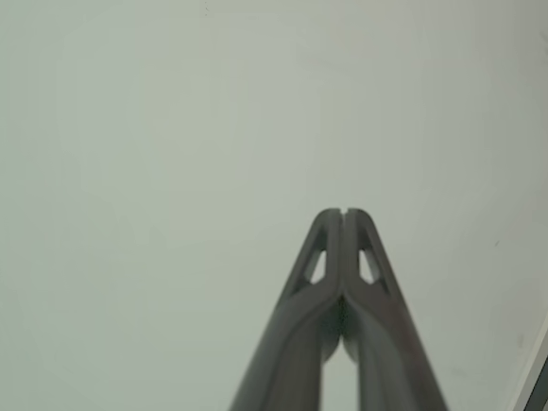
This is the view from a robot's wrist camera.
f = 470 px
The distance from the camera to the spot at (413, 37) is 0.52 m.
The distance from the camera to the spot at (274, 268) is 0.69 m.
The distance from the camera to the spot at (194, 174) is 0.63 m.
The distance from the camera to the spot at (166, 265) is 0.71 m.
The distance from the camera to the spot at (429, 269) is 0.67 m.
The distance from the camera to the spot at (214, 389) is 0.83 m.
